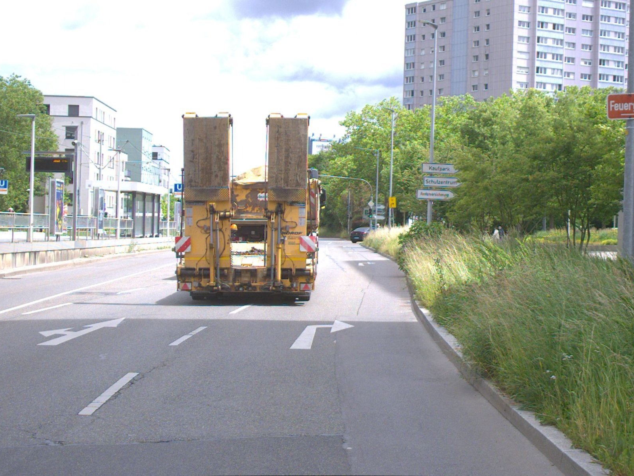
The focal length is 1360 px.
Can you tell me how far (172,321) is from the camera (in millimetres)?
20855

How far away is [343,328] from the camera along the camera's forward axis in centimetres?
1973

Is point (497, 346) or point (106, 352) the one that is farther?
point (106, 352)

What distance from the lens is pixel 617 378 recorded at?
9.36 m

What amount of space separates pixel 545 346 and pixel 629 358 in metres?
0.83

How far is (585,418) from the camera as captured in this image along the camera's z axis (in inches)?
353

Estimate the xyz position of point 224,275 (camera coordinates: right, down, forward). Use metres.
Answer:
(-1.66, 0.67, 24.23)

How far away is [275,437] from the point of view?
972cm

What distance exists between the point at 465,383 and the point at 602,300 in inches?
72.1

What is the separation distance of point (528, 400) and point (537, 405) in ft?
1.24

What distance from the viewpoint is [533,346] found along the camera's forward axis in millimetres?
10561

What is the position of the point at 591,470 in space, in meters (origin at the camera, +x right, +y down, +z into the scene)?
(1.60, 1.35, 7.97)

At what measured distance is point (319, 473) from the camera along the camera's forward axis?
8423mm

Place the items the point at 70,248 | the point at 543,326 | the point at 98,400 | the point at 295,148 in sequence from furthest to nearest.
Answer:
the point at 70,248
the point at 295,148
the point at 98,400
the point at 543,326

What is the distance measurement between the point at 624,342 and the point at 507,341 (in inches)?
77.6

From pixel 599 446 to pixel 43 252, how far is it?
116 feet

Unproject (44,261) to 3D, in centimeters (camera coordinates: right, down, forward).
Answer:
(-850, 74, 4226)

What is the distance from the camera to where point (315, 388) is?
1275 cm

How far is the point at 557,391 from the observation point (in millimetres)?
9969

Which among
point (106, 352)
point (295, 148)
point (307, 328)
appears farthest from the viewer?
point (295, 148)

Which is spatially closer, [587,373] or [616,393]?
[616,393]

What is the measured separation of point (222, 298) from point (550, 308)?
15.8 metres

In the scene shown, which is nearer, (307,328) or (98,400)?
(98,400)
